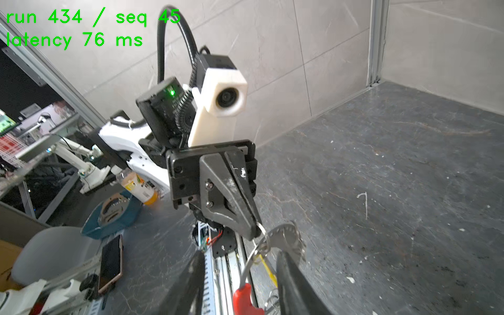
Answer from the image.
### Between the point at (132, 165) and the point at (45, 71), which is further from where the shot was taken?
the point at (45, 71)

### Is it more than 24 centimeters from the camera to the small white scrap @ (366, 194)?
yes

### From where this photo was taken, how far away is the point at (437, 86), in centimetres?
55.3 centimeters

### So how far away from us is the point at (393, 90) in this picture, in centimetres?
63.7 centimeters

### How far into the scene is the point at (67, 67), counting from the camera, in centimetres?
52.2 centimeters

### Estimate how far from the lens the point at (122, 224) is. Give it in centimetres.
69.2 centimeters

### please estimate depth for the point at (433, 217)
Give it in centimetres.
35.3 centimeters

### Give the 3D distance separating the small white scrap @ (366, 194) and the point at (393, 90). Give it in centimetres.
44.9 centimeters

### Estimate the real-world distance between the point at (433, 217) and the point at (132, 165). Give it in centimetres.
64.2 centimeters

